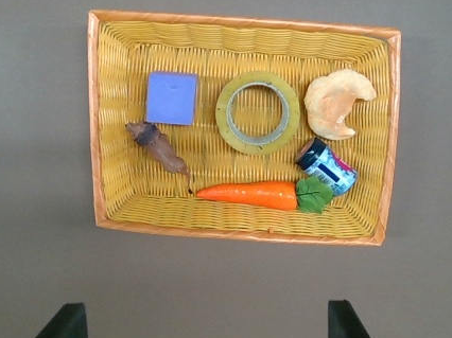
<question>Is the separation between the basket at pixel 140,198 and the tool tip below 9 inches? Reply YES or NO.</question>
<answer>NO</answer>
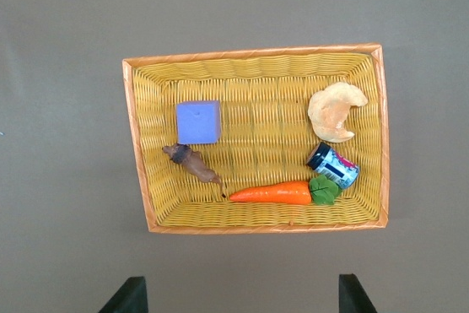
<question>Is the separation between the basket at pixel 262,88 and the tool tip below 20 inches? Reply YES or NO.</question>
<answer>YES</answer>
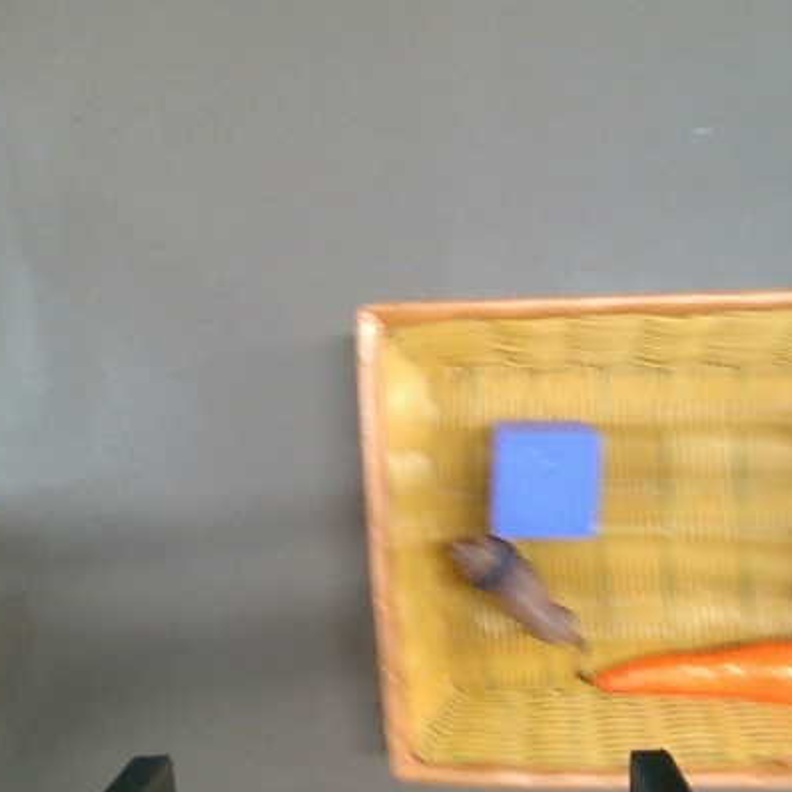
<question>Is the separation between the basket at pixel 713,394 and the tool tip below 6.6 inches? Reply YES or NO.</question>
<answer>NO</answer>
